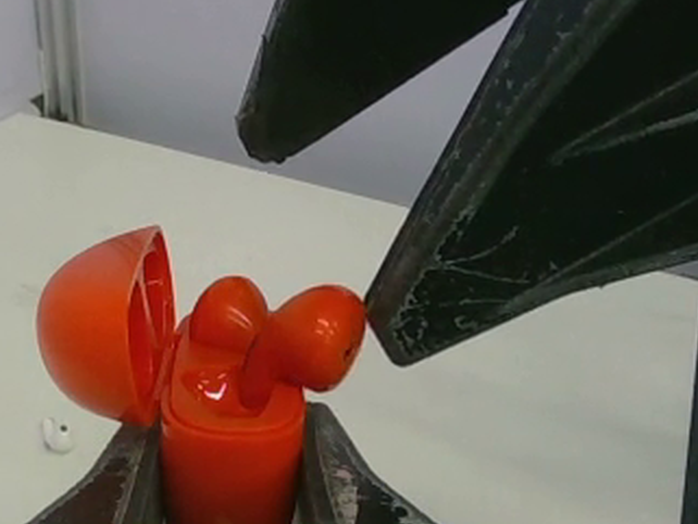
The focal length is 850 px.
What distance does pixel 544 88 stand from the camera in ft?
0.354

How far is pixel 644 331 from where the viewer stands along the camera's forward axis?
2.172 ft

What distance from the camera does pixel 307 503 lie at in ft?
0.357

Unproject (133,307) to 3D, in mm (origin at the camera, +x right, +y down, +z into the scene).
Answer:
(-30, 6, 117)

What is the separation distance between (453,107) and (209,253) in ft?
0.905

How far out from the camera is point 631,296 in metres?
0.701

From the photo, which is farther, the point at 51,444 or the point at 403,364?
the point at 51,444

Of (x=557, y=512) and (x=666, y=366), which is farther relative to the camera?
(x=666, y=366)

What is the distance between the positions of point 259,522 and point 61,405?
1.449 feet

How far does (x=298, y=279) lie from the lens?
2.200 feet

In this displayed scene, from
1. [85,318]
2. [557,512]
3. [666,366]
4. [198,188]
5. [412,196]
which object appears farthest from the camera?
[412,196]

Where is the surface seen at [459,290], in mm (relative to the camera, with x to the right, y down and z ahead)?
(16, 4, 125)

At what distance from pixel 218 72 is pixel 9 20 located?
0.227 metres

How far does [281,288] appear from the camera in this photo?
658 mm

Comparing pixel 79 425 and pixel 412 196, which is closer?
pixel 79 425

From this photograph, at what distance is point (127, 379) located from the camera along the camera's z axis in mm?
107

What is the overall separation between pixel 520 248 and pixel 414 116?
71.6cm

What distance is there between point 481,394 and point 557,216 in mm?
465

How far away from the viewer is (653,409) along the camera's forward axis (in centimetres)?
58.2

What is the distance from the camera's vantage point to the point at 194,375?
11.7 centimetres

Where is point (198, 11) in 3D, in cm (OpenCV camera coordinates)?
(-15.3, -25.1, 85.8)

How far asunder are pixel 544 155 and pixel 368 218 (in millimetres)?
655

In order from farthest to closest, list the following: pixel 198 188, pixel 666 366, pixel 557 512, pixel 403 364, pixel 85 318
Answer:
1. pixel 198 188
2. pixel 666 366
3. pixel 557 512
4. pixel 403 364
5. pixel 85 318
